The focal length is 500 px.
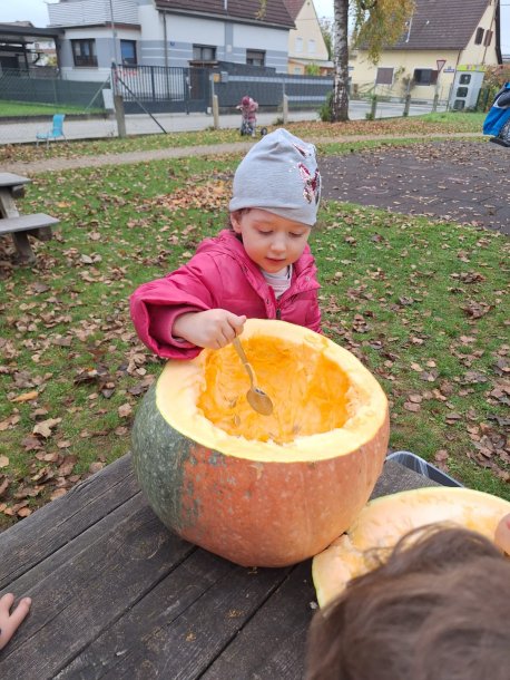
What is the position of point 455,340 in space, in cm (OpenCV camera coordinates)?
(169, 0, 423)

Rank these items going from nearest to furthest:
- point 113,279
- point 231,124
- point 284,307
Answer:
point 284,307 < point 113,279 < point 231,124

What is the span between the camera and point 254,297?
6.61 feet

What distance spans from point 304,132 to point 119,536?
1661 centimetres

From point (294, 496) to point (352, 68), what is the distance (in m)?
46.8

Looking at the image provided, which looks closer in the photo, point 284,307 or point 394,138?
point 284,307

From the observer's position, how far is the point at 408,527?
5.20ft

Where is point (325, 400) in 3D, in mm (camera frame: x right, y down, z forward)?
(269, 231, 1914)

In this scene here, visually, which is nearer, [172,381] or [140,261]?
[172,381]

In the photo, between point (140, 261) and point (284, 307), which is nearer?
point (284, 307)

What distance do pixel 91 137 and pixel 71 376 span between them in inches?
533

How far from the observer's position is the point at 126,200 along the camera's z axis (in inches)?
316

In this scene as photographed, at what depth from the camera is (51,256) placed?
5688mm

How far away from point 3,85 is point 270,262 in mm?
29486

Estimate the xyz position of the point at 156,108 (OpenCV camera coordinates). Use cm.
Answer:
(-437, -1025, 2234)

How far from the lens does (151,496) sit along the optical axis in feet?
5.13

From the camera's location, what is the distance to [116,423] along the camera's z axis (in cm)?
331

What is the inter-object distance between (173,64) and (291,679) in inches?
1252

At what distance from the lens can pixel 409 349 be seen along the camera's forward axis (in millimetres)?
4148

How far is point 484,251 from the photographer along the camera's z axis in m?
5.97

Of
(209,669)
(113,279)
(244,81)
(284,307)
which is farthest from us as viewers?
(244,81)

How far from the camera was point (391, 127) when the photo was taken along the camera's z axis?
18.2 m

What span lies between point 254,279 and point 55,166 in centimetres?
1022
